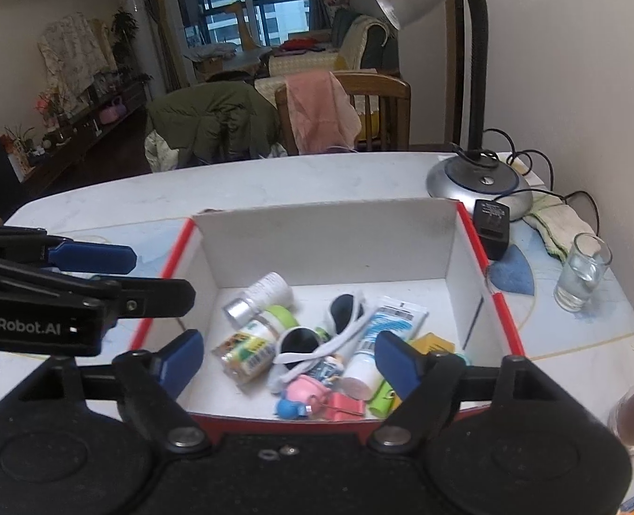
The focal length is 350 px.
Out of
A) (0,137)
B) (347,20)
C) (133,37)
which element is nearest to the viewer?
(0,137)

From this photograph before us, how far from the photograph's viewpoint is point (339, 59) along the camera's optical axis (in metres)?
2.301

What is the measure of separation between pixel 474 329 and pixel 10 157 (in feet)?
10.703

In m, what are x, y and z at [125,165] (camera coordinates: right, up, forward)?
(-1.763, 0.864, 2.825)

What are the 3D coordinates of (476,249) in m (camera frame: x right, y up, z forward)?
(0.139, 0.006, 0.283)

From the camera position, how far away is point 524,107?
25.91 inches

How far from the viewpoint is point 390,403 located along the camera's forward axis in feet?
0.923

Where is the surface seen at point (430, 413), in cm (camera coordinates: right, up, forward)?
(2.5, -3.3, 6.7)

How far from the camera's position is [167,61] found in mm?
4125

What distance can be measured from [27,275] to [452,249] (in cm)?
37.1

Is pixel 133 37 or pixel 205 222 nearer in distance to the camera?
pixel 205 222

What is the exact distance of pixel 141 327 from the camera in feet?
0.831

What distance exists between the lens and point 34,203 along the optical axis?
0.726 m

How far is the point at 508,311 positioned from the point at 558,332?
170 mm

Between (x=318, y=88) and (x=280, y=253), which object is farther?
(x=318, y=88)

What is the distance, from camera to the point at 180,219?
21.98 inches

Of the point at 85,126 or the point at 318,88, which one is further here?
the point at 85,126

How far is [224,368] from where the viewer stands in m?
0.308

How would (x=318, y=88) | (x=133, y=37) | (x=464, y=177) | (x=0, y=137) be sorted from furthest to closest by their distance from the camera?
1. (x=133, y=37)
2. (x=0, y=137)
3. (x=318, y=88)
4. (x=464, y=177)

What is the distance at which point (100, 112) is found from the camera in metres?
3.172

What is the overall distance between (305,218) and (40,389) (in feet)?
1.012

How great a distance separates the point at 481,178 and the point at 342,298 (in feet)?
1.072

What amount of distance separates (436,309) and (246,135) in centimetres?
111.7
